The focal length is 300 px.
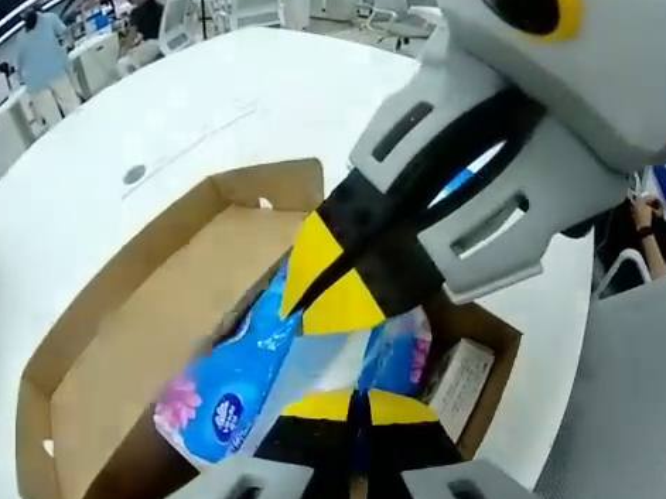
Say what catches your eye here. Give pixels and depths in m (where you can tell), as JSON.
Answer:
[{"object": "open shoe box", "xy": [109, 392]}, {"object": "soft pack", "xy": [266, 369], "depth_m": 0.110}, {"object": "white worktop", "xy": [109, 194], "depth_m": 0.336}]

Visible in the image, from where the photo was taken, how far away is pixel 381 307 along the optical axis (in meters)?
0.09

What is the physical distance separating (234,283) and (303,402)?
10.3cm

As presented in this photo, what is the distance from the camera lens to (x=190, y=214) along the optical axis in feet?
0.89

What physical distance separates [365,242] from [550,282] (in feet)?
0.98

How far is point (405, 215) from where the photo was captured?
0.10 meters

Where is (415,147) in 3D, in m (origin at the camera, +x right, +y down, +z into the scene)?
(0.026, -0.033, 0.089)

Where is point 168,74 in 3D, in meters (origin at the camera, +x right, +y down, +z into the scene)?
(-0.435, -0.446, 0.585)

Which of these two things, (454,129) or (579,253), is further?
(579,253)

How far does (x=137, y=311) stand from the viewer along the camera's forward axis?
0.677 ft

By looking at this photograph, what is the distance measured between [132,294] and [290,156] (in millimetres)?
254

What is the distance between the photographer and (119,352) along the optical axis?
172 mm

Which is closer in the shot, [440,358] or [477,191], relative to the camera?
[477,191]

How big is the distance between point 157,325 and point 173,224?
11.6 centimetres

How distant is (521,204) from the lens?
2.84 inches

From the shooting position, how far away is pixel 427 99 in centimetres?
8.6

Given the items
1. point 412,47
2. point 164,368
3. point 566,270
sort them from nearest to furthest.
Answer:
point 164,368, point 566,270, point 412,47

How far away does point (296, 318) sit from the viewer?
0.12 metres
